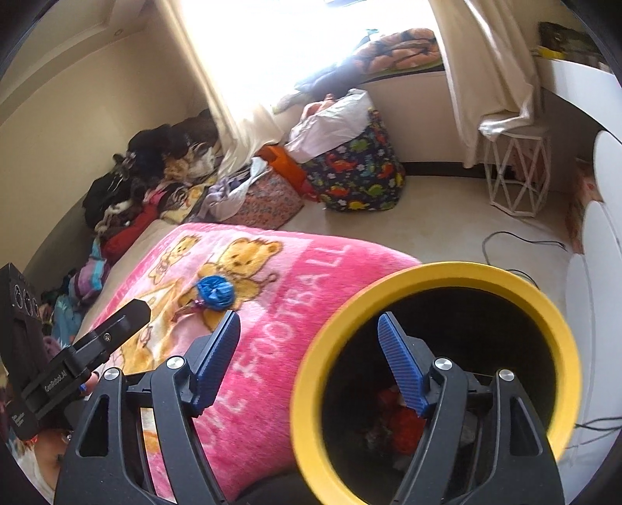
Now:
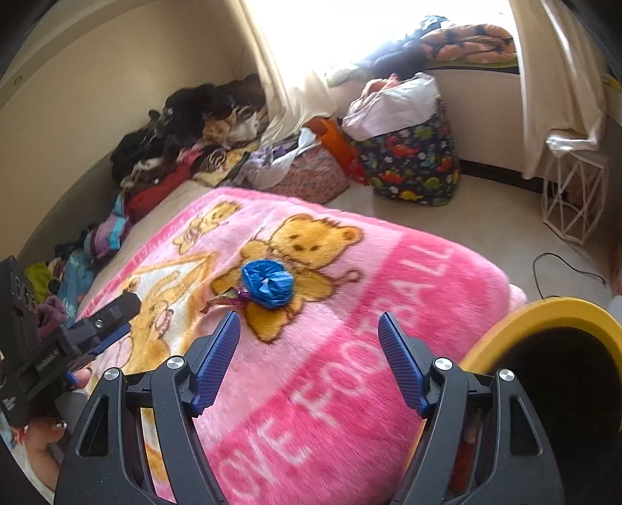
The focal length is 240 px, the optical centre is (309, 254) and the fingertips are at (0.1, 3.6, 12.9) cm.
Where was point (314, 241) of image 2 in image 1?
[248, 257]
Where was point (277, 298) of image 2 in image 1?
[222, 301]
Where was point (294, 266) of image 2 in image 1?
[234, 278]
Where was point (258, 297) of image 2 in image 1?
[209, 303]
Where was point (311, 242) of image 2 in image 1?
[246, 258]
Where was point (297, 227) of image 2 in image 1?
[237, 248]
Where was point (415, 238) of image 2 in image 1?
[320, 242]
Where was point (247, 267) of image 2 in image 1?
[200, 282]
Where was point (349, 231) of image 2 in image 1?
[272, 245]
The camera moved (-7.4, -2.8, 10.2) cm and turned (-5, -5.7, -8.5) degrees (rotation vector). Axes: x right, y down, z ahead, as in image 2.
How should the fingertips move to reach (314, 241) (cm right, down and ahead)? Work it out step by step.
In image 1: (248, 257)
Lens distortion: small
Without the rotation = (248, 257) rotated by (5, 5.7, 8.5) degrees = (274, 229)
Parallax in x = 274 - 314 = -40 px
Pixels from centre = 274 - 309 = -35 px
Depth = (focal length * move right - pixels from centre * move ahead) / parallax = (240 * (-7.4) - (-35) * 10.2) / (-40) = (-1776 - (-357)) / (-40) = -1419 / (-40) = 35.5 cm
Right of the camera = (x - centre x) * depth / focal length = (314 - 309) * 35.5 / 240 = 0.7 cm
Down from the camera = (y - centre y) * depth / focal length = (241 - 254) * 35.5 / 240 = -1.9 cm
From the fingertips = (right, down, depth) - fingertips = (0.7, -1.9, 35.5) - (0.1, 3.6, 12.9) = (0.6, -5.5, 22.6) cm
Would the fingertips close on that exact spot? no
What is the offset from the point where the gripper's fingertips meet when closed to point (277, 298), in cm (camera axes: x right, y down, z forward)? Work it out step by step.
In image 1: (222, 301)
Lens distortion: too large to triangulate
Estimated depth ≈ 28.8 cm
Right of the camera = (x - centre x) * depth / focal length = (277 - 309) * 28.8 / 240 = -3.8 cm
Down from the camera = (y - centre y) * depth / focal length = (298 - 254) * 28.8 / 240 = 5.3 cm
From the fingertips = (right, down, depth) - fingertips = (-3.8, 5.3, 28.8) - (0.1, 3.6, 12.9) = (-3.9, 1.7, 15.9) cm
Would the fingertips close on that exact spot? no
